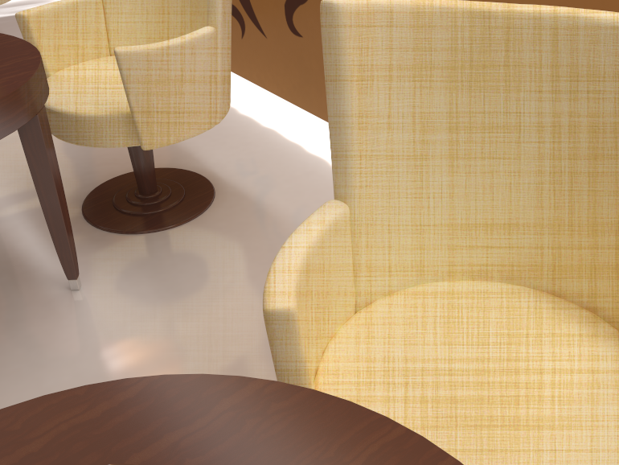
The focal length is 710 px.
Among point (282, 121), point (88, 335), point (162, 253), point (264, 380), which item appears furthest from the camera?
point (282, 121)

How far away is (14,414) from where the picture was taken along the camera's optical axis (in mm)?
869

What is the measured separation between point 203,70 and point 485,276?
119cm

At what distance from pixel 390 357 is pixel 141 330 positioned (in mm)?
1020

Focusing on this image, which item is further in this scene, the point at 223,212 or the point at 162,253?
the point at 223,212

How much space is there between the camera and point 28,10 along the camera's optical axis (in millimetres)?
2400

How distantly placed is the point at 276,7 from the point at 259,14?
6.1 inches

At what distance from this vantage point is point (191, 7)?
8.28 ft

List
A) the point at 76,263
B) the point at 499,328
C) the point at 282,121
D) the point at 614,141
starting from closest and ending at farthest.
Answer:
the point at 614,141
the point at 499,328
the point at 76,263
the point at 282,121

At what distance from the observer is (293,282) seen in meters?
1.08

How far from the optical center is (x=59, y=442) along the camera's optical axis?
0.83 meters

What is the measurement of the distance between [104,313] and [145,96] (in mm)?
643

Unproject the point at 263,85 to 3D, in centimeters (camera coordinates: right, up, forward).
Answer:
(-21, 68, 330)

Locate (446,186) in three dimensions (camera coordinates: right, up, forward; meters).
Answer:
(0.26, 0.09, 1.32)

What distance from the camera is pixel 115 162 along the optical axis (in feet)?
9.65

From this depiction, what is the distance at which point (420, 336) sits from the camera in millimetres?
1269

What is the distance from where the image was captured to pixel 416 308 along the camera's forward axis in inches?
52.6

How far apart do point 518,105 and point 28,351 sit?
1.47 m

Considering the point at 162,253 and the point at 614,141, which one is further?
the point at 162,253

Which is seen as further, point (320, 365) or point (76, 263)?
point (76, 263)

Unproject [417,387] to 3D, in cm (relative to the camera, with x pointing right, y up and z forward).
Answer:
(18, -25, 117)

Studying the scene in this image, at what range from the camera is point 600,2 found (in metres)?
1.74

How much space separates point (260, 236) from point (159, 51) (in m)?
0.70
